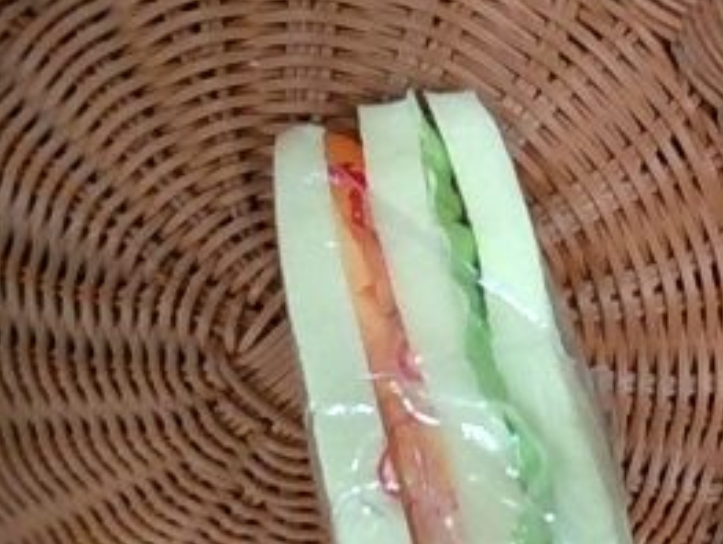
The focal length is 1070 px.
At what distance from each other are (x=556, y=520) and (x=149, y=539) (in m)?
0.14

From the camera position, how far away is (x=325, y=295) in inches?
7.98

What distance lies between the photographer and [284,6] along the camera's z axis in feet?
0.83

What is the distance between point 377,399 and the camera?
188 millimetres

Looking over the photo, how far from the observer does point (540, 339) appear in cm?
19.4

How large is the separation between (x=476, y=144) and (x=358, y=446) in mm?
68

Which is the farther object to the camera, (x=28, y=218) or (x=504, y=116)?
(x=28, y=218)

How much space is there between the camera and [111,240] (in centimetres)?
27.0

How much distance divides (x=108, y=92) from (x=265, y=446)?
9.2 cm

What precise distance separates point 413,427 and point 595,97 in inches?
3.85

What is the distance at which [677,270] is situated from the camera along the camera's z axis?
0.24m

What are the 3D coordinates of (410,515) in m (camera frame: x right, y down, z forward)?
(0.008, 0.041, 0.178)

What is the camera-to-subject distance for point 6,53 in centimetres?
26.8

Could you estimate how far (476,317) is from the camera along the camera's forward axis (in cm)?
19.4

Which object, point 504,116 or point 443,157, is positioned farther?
point 504,116

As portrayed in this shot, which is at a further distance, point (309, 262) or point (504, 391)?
point (309, 262)

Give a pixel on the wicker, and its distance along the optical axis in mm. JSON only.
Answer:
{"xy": [4, 276], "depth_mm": 280}

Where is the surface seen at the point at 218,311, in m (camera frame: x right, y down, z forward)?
(-0.034, 0.010, 0.271)
